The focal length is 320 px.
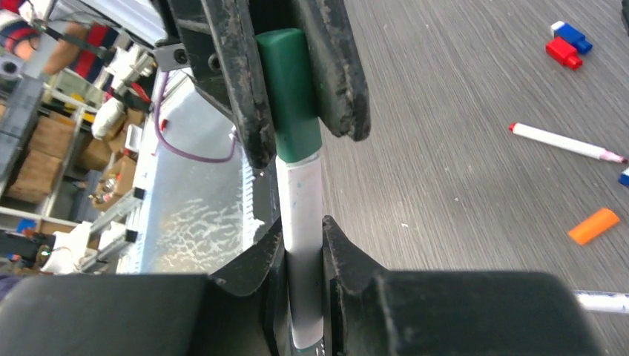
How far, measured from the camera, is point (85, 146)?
3.75m

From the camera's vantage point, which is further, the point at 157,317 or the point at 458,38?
the point at 458,38

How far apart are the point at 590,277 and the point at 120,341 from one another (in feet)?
0.99

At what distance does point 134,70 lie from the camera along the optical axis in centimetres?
126.8

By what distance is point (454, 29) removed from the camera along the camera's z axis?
14.91 inches

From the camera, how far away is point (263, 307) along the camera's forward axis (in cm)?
6.5

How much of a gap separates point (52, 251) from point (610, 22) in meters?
1.16

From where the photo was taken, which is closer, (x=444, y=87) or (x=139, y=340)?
(x=139, y=340)

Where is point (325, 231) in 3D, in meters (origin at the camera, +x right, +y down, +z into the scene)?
(0.005, 0.018, 0.118)

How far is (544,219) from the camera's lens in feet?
0.85

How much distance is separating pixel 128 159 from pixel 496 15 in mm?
3139

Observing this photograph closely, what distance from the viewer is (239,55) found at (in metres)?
0.06

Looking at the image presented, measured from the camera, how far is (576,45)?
279 mm

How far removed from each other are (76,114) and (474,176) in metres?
4.90

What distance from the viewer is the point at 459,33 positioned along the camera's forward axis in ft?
1.22

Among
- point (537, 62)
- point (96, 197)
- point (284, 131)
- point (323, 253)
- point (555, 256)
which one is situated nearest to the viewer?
point (284, 131)

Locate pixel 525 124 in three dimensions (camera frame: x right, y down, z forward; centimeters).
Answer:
(19.8, -5.2, 29.2)

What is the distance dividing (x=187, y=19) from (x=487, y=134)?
29.6 centimetres

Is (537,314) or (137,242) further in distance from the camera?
(137,242)

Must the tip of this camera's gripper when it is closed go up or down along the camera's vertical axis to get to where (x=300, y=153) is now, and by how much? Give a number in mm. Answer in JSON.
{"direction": "up", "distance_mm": 26}

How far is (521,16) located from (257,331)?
0.41 meters

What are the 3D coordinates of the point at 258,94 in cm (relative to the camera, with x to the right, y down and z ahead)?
(-1.0, -1.7, 6.3)

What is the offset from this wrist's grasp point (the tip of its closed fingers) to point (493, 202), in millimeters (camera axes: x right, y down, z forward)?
(168, 1, 138)

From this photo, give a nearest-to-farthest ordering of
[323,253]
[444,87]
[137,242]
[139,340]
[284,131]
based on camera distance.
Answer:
[139,340] → [284,131] → [323,253] → [444,87] → [137,242]

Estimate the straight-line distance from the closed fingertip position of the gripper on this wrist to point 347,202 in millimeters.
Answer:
249

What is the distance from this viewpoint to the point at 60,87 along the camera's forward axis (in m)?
4.03

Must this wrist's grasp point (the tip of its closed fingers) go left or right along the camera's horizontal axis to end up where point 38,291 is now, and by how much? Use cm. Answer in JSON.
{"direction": "left", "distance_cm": 2.5}
